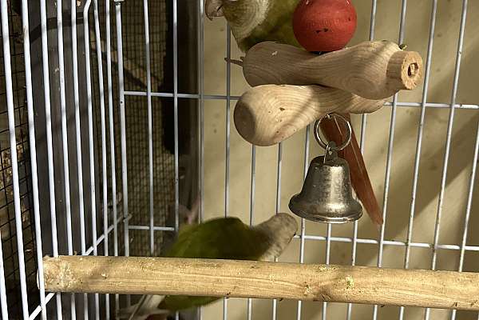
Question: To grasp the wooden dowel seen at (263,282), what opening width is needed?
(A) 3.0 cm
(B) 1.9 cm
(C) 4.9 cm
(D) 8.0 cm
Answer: (B) 1.9 cm

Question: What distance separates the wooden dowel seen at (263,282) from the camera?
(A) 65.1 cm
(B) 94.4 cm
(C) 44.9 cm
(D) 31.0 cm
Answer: (C) 44.9 cm

